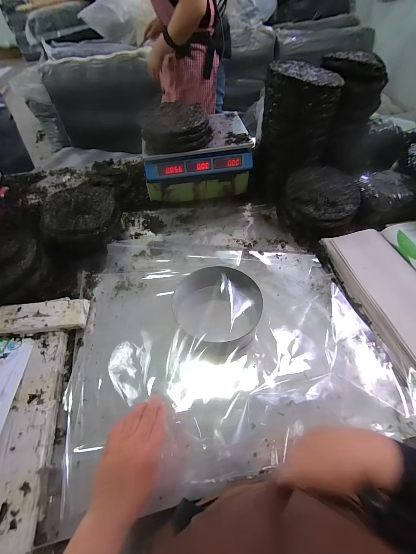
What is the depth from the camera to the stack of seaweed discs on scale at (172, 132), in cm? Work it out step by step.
Edge pixels: (141, 129), (212, 129)
Physical span parallel to the image plane ≈ 21.8 cm
Span in the image = 212 - 141 = 71 px
Focal length ≈ 240 px
Depth = focal length · physical span / span in the image = 240 · 21.8 / 71 = 73.7 cm
